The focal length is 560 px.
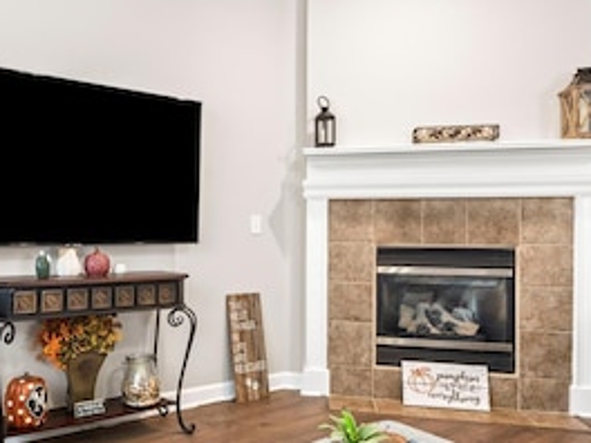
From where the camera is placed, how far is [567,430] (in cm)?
345

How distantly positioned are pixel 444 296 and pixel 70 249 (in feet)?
7.98

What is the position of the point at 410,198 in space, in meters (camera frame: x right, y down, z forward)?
(0.68, -0.14, 3.82)

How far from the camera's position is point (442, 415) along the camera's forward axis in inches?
141

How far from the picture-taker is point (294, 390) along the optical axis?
3.91 metres

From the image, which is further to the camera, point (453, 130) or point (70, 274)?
point (453, 130)

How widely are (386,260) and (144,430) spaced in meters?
1.89

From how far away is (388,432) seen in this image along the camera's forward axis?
177 cm

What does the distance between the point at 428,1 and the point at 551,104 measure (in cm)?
100

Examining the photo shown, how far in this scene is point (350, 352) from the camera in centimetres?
378

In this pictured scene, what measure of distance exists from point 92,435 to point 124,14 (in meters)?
2.38

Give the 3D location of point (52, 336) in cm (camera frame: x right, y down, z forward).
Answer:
(-123, 59, 262)

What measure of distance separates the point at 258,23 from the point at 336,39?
538 millimetres

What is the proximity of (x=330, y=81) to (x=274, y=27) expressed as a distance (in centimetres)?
56

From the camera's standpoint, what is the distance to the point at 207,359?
353cm

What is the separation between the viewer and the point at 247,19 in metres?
3.83

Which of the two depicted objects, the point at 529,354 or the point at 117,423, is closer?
the point at 117,423

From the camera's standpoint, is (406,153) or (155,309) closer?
(155,309)

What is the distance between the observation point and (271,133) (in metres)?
3.94

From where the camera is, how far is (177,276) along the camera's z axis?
2928 millimetres

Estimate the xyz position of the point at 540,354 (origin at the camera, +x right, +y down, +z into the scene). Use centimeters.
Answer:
(141, 82, 372)
